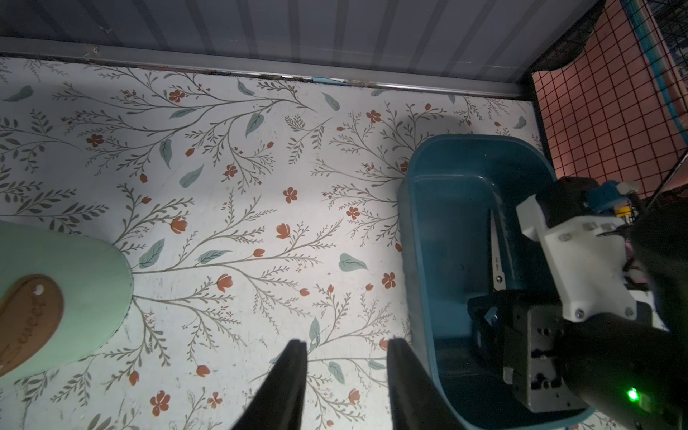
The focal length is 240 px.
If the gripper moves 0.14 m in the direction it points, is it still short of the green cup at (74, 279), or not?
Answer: nope
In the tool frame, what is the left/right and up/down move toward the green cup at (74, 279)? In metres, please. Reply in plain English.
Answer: It's 0.197 m left and 0.031 m down.
